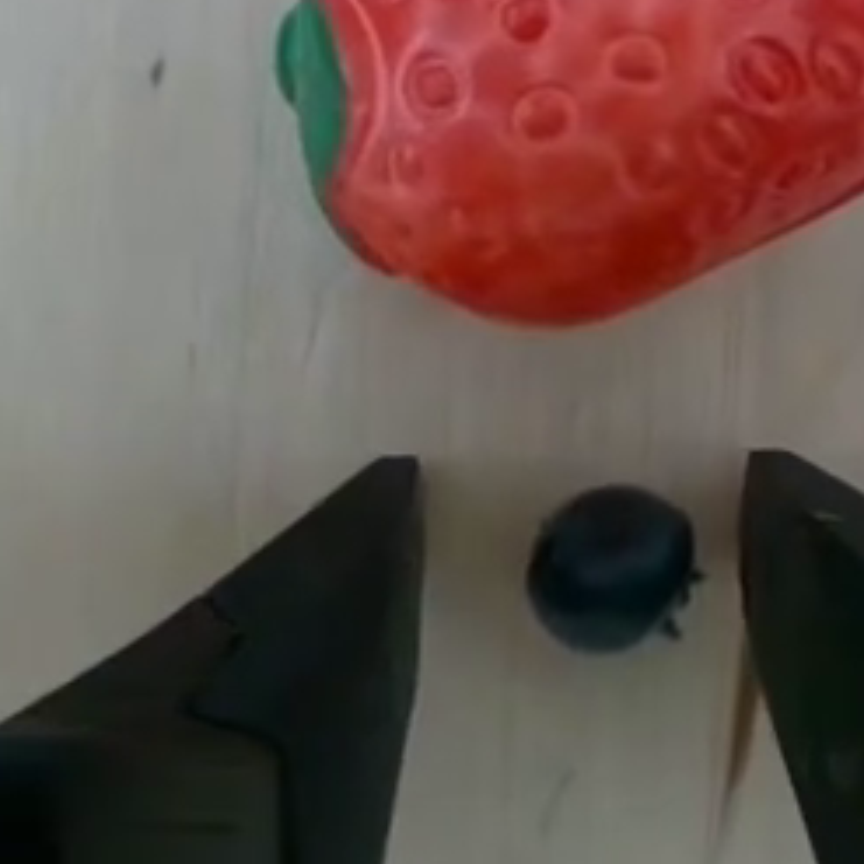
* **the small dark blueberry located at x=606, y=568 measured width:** 16 mm
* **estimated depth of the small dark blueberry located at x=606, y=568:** 100 mm
